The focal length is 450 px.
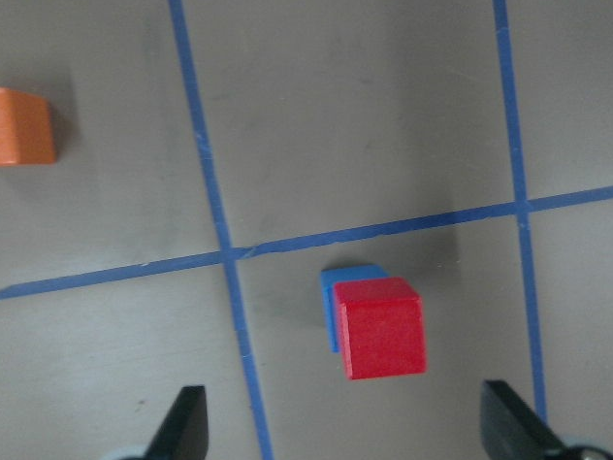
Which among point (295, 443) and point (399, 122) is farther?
point (295, 443)

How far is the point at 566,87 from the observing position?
0.340 meters

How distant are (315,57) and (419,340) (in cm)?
21.1

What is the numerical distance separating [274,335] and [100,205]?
16.7cm

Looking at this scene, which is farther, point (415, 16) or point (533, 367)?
point (533, 367)

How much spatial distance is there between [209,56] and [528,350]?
1.120ft

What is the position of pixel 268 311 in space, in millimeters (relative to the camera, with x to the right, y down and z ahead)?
(-30, 64, 358)

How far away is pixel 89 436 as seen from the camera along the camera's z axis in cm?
37.0

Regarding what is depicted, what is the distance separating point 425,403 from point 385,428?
1.55 inches

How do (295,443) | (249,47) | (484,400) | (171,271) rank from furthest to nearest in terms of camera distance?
(295,443)
(171,271)
(249,47)
(484,400)

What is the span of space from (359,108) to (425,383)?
228 mm

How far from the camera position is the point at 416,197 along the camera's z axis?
1.145 feet

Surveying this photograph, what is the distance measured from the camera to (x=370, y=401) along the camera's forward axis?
0.372m

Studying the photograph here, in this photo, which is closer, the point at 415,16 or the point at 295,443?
the point at 415,16

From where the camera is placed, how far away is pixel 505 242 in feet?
1.168

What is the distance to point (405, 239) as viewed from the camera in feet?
1.160

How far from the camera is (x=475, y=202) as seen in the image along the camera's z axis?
35.1 cm

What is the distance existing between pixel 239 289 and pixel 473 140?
0.704 feet

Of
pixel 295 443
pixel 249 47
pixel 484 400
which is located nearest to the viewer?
pixel 484 400

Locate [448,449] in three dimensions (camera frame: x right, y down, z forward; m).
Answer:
(0.120, 0.186, 0.381)

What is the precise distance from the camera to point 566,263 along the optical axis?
36.0 cm

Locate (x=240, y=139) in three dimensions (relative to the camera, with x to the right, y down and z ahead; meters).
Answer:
(-0.050, -0.068, 0.339)

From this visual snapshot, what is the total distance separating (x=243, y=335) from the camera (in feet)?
1.183
